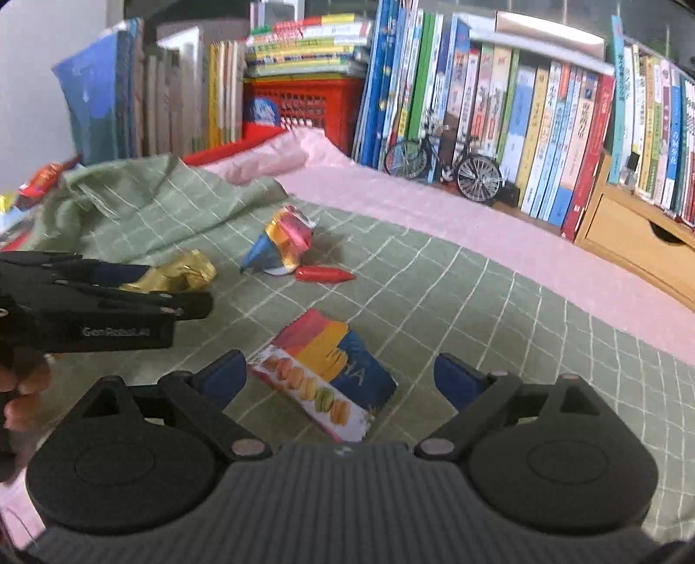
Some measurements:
Between point x=148, y=326 and point x=348, y=73, what's closest to the camera?
Answer: Point x=148, y=326.
Compute the depth of point x=393, y=61 in camera coordinates. Roughly is fine.
Answer: Around 15in.
For point x=120, y=193 and point x=555, y=197, whose distance to the camera is larger?
Answer: Point x=555, y=197.
What distance separates point x=273, y=212 from the camera? Roughly is fine.
Answer: Around 13in.
Point x=447, y=53 — depth? Roughly is fine.
Answer: Around 14in.
